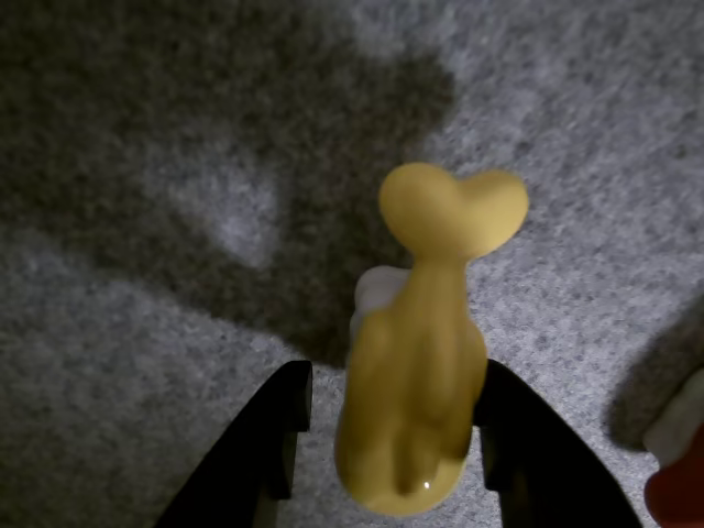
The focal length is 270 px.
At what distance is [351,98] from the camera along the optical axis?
9.3 centimetres

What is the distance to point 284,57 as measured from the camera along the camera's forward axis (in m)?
0.089

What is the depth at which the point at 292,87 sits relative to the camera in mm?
92

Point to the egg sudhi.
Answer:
[424,352]

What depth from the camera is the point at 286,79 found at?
0.299ft

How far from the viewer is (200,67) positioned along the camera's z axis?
0.090 m

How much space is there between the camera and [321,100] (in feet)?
0.307
